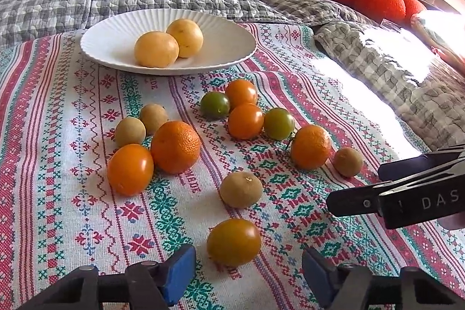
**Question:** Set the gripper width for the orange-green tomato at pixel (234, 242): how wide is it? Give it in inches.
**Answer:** About 1.2 inches across.

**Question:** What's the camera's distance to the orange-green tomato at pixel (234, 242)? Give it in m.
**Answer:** It's roughly 0.156 metres from the lens.

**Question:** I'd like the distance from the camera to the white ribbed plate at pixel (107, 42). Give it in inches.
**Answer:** Roughly 11.1 inches from the viewpoint.

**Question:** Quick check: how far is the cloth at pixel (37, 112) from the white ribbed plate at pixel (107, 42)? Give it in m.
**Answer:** Close to 0.131 metres.

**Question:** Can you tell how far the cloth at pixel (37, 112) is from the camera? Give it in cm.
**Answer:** 20.8 centimetres, roughly.

